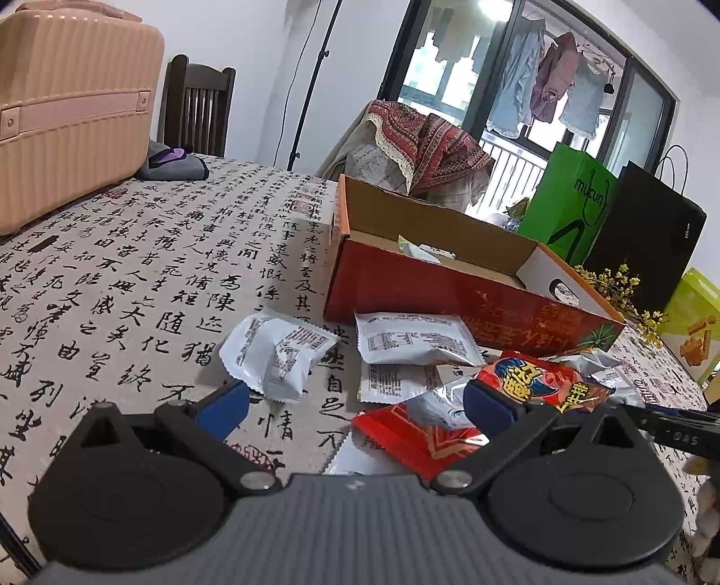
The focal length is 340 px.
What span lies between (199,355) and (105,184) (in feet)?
1.090

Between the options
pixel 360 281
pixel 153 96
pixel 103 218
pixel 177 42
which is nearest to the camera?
pixel 360 281

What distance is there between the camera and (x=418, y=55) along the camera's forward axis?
7.136 feet

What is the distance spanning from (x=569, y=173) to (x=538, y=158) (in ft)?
11.744

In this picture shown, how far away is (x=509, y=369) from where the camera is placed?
211 mm

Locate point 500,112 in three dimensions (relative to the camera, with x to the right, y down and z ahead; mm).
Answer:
(1124, -1475, 2170)

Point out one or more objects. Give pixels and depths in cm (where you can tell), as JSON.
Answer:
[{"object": "dark chair", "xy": [198, 108], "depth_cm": 78.2}, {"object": "pink suitcase", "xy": [68, 113]}, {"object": "red packet", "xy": [419, 437], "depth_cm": 14.9}, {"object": "colourful bag", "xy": [536, 378], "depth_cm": 20.5}]

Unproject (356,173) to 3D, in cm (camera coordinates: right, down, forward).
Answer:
(-0.2, -43.5, 110.5)

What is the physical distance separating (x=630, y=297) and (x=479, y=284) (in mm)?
650

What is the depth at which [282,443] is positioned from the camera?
0.519 feet

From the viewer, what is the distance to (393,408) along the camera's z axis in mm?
171

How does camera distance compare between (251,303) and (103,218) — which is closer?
(251,303)

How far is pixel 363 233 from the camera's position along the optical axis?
0.443 metres

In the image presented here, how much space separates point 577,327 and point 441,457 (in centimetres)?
22.9

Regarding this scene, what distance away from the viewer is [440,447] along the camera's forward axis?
0.139 metres

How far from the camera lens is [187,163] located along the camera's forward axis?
489 mm

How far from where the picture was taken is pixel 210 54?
74.2 centimetres

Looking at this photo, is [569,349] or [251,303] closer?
[251,303]
